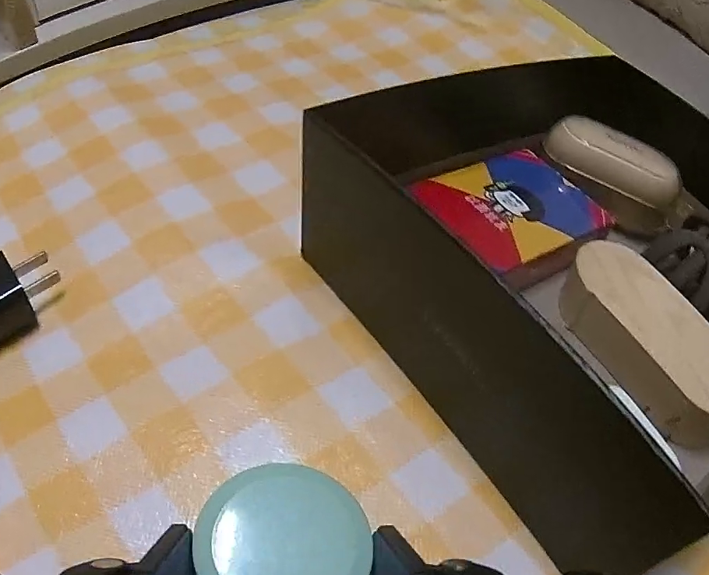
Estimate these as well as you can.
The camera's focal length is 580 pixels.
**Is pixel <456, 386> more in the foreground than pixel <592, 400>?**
Nope

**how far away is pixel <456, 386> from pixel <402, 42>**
About 27.5 cm

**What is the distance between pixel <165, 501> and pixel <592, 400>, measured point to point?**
About 12.0 cm

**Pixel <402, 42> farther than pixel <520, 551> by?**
About 20.8 cm

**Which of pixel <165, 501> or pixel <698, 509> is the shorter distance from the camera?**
Pixel <698, 509>

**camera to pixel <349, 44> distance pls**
About 36.0 cm

